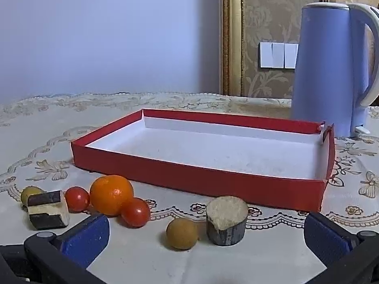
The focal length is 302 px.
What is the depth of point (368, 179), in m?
0.34
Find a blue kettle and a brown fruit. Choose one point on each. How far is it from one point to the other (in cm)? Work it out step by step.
Blue kettle: pixel (336, 76), depth ~ 46.1 cm
Brown fruit: pixel (181, 233), depth ~ 23.0 cm
Difference in the image plane ~ 29.7 cm
Depth difference = 46.1 - 23.0 = 23.1 cm
Total distance = sqrt(difference in the image plane**2 + depth difference**2) = sqrt(29.7**2 + 23.1**2) = 37.6 cm
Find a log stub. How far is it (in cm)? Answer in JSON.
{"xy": [226, 225], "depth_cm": 22.7}
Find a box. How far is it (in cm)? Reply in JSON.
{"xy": [203, 173], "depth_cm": 30.2}
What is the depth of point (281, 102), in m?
0.72
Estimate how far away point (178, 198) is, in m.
0.31
